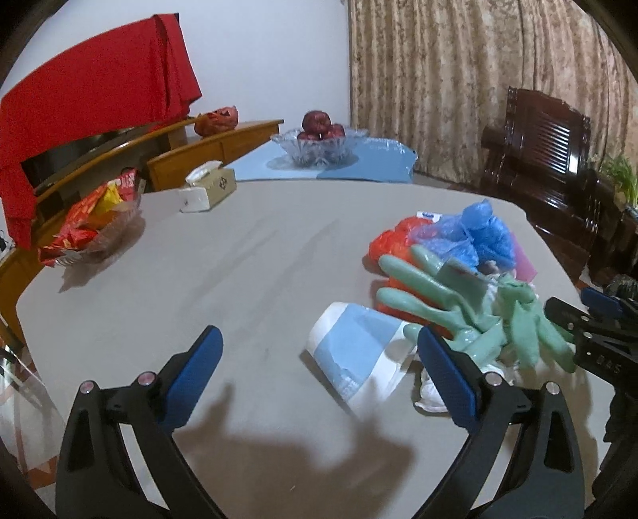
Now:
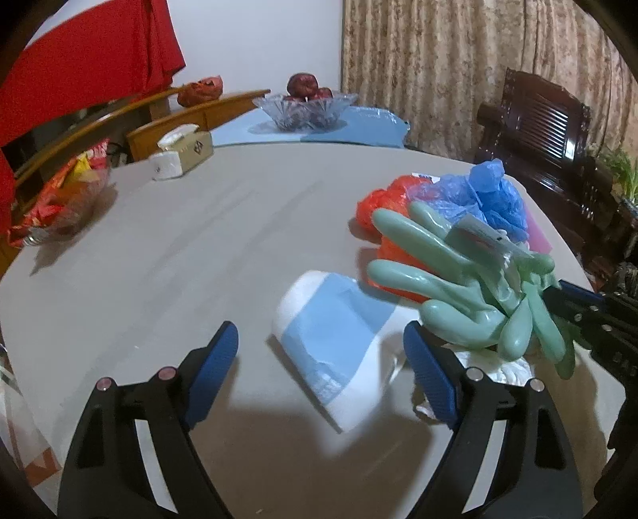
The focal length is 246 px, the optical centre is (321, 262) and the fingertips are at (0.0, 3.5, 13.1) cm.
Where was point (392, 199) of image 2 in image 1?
[398, 240]
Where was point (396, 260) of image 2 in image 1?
[399, 292]
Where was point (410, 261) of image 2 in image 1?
[409, 291]
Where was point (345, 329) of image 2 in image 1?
[361, 343]
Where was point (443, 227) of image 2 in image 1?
[436, 265]
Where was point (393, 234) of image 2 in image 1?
[395, 274]
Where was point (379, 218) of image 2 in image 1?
[385, 262]
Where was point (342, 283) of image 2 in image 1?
[359, 310]
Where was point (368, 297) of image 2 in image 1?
[378, 320]
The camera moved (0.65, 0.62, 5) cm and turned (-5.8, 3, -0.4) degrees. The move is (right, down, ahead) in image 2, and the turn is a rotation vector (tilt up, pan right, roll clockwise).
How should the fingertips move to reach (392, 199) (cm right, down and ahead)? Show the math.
Match in image 1: (398, 240)
Lens distortion: too large to triangulate
Depth by eye ≈ 21.6 cm
Right of the camera ≈ 6.6 cm
Down from the camera ≈ -5.7 cm
From the fingertips = (right, down, depth) - fingertips = (6.6, -5.7, 21.6) - (0.0, 3.5, 13.1) = (6.6, -9.2, 8.5) cm
Between the fingers? no
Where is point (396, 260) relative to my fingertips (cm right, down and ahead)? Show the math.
Match in image 1: (399, 292)
Lens distortion: too large to triangulate
Depth by eye ≈ 16.6 cm
Right of the camera = (x - centre x) * depth / focal length = (396 - 321) * 16.6 / 246 = 5.1 cm
Down from the camera = (y - centre y) * depth / focal length = (260 - 262) * 16.6 / 246 = -0.1 cm
From the fingertips = (right, down, depth) - fingertips = (5.1, -0.1, 16.6) - (0.0, 3.5, 13.1) = (5.1, -3.6, 3.5) cm
Between the fingers? no
